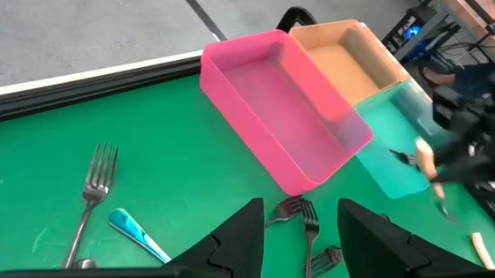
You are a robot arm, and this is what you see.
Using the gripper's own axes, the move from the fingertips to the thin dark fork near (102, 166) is 8.2 inches to the left, 2.4 inches down and 8.0 inches forward.
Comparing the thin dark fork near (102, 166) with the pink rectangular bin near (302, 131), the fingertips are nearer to the thin dark fork.
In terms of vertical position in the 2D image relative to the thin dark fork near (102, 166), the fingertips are further down.
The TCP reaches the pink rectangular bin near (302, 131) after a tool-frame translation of 1.4 inches to the right, 2.6 inches down and 15.6 inches forward.
